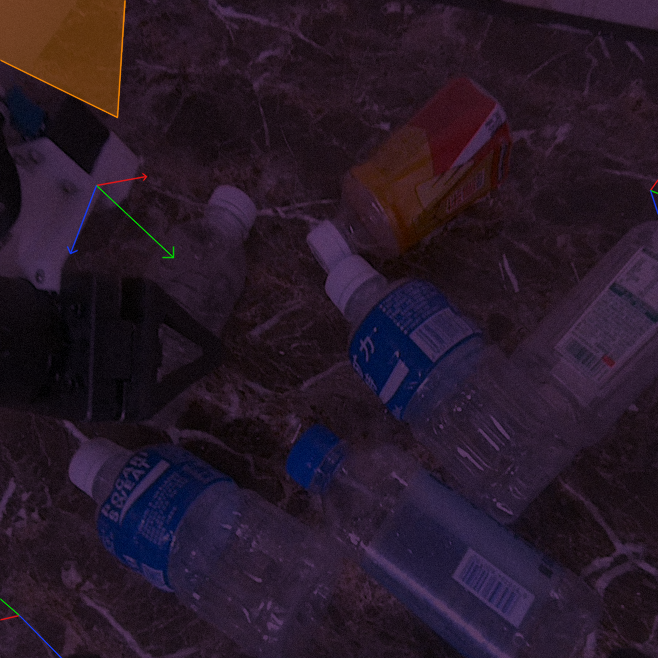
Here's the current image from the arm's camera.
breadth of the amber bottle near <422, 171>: 58 millimetres.
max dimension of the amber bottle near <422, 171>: 134 millimetres.
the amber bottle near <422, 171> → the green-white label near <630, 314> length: 135 millimetres.
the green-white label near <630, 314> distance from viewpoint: 245 millimetres.
